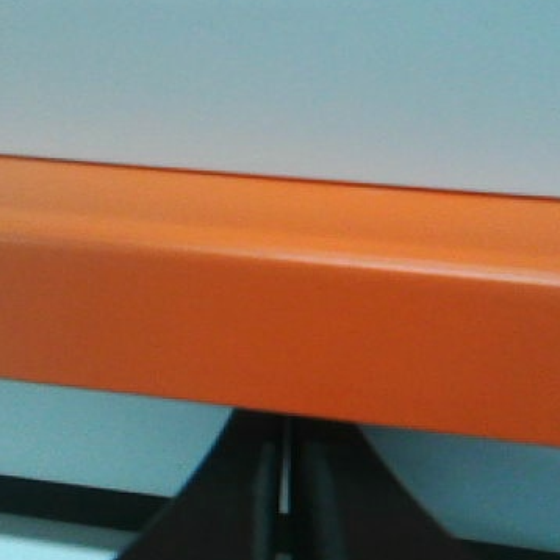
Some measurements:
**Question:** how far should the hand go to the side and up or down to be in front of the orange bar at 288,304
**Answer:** Left by 0 millimeters and up by 34 millimeters.

